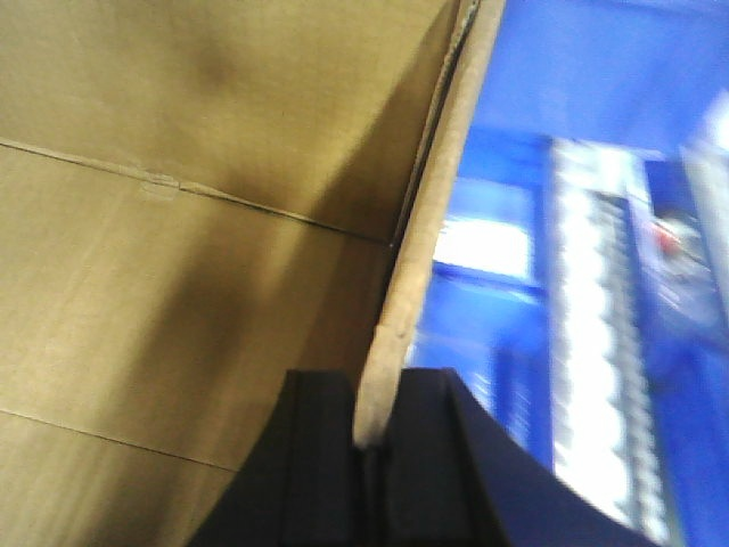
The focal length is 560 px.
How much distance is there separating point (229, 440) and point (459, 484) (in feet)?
0.709

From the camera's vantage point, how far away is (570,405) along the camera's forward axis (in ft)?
1.230

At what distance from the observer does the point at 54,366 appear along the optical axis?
0.282 metres

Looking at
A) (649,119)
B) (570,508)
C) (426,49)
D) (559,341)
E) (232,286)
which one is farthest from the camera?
(649,119)

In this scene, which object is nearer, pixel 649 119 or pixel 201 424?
pixel 201 424

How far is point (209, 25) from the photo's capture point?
0.243 m

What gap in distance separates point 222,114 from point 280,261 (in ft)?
0.280

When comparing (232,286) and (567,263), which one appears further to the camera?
(567,263)

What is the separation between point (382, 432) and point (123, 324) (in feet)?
0.780

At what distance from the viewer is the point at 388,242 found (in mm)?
337

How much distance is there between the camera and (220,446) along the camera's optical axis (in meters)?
0.271

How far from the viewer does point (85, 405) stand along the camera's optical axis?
0.274m

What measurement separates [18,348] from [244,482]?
0.260 meters

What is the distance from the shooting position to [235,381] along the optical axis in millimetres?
286

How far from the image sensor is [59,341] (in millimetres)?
288

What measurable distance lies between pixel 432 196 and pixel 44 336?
0.243 m

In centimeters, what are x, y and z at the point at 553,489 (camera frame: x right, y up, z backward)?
(2.5, -3.1, -7.4)

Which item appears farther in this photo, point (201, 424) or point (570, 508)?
point (201, 424)

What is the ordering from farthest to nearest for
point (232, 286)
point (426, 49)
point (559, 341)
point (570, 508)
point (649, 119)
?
1. point (649, 119)
2. point (559, 341)
3. point (232, 286)
4. point (426, 49)
5. point (570, 508)

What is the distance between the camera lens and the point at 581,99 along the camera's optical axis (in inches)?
20.51

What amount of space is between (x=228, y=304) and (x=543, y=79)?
14.44 inches

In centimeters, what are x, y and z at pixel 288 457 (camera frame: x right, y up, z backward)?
(-1.1, -3.0, -8.4)

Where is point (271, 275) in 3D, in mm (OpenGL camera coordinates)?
(-51, -12, -315)
